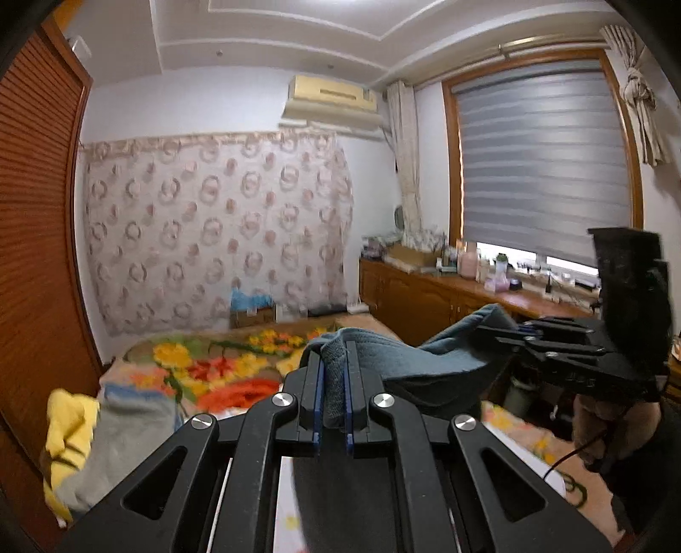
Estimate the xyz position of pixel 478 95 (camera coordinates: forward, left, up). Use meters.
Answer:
(1.473, -1.174, 1.539)

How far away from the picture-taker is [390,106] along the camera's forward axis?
6.837ft

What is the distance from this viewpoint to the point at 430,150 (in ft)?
6.637

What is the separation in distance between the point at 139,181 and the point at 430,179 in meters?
2.413

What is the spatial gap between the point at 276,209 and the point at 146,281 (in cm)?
121.1

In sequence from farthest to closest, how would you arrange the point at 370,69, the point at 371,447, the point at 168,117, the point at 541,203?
the point at 370,69, the point at 168,117, the point at 541,203, the point at 371,447

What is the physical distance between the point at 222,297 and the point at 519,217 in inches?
91.47

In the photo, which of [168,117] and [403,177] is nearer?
[168,117]

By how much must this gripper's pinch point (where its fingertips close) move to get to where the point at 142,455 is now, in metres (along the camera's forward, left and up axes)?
(0.080, 0.237, -0.177)

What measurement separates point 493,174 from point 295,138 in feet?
5.305

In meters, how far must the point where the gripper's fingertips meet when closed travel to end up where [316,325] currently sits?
1.431

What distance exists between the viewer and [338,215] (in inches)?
89.63

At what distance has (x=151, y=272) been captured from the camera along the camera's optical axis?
1.686m

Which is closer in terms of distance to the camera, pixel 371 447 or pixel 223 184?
pixel 371 447

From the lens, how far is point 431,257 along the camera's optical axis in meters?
1.979

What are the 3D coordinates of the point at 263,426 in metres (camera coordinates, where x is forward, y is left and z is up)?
(0.064, 0.019, -0.039)

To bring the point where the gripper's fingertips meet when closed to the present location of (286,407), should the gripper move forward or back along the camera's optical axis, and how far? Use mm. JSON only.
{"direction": "back", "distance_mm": 58}

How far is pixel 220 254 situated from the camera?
192.1cm

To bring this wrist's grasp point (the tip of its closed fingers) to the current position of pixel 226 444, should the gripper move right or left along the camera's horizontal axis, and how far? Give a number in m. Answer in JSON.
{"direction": "left", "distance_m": 0.030}

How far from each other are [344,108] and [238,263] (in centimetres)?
158.4

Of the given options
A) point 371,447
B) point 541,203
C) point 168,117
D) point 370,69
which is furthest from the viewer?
point 370,69

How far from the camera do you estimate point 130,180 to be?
1.439 m

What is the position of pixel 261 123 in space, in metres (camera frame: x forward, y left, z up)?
(1.796, 0.582, 1.315)

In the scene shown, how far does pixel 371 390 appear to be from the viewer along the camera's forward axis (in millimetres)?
86

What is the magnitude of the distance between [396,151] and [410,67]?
2.859 ft

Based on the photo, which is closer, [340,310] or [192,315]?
[192,315]

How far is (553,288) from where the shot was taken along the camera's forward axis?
120.7 centimetres
